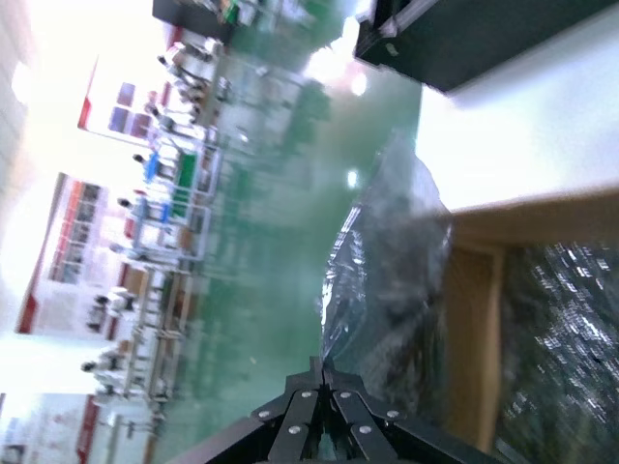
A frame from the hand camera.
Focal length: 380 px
What's the range from the camera to point x=589, y=273? (in meters)
approximately 0.33 metres
So how far away from us is point x=163, y=87 in this picture? (in meters)
approximately 7.39 metres
Point x=329, y=23 or point x=188, y=377: which one is nearer the camera?
point x=329, y=23
